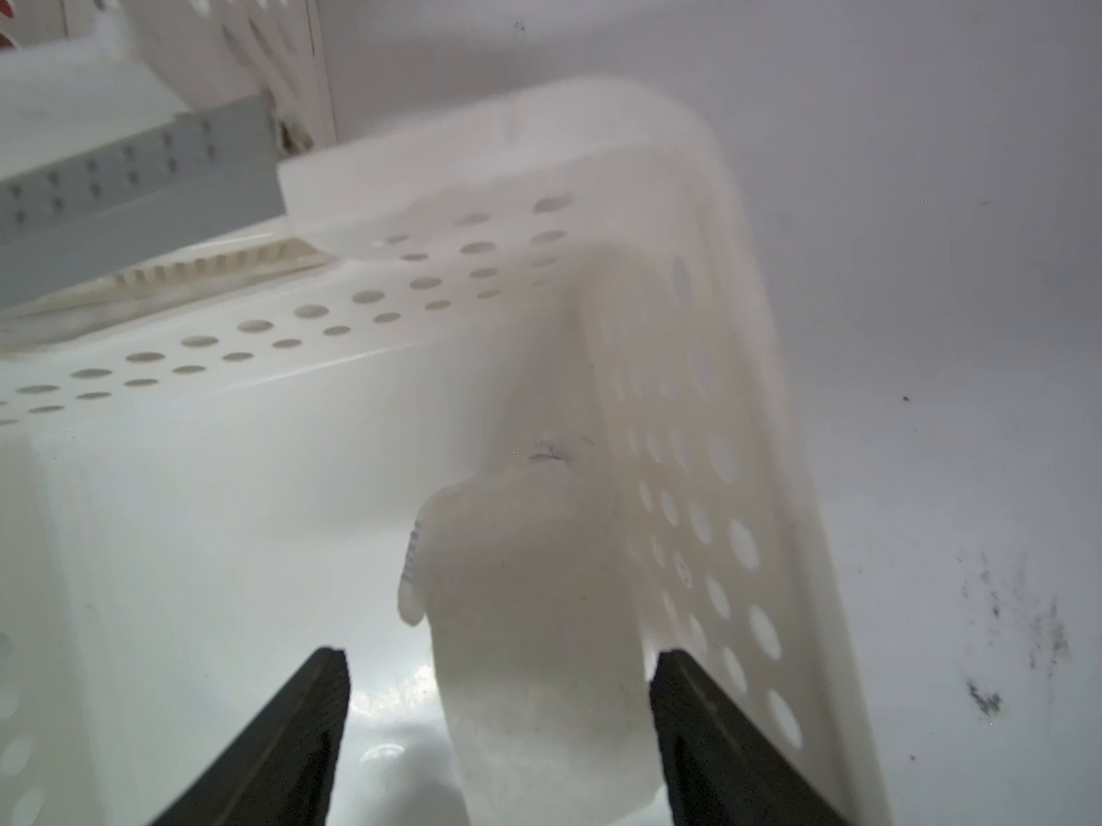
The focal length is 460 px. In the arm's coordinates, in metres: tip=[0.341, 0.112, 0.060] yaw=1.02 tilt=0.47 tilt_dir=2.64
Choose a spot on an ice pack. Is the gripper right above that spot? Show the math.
Ice pack: pixel (533, 645)
Going straight down, the gripper lands at: (495, 659)
Gap right in the picture: about 0.007 m
Gap up in the picture: about 0.003 m
Picture right, in the arm's axes = (cos(yaw), sin(yaw)) = (cos(1.02), sin(1.02)) = (0.523, 0.852)
Picture up, in the arm's axes = (-sin(yaw), cos(yaw)) = (-0.852, 0.523)
Move = gap right * picture right + gap up * picture up = 0.007 * (0.523, 0.852) + 0.003 * (-0.852, 0.523) = (0.001, 0.008) m
Target = tip + move = (0.341, 0.112) + (0.001, 0.008) = (0.342, 0.120) m
Length of the move = sqrt(0.001^2 + 0.008^2) = 0.008 m
Lined up (within 0.02 m)? 0.008 < 0.02, so yes
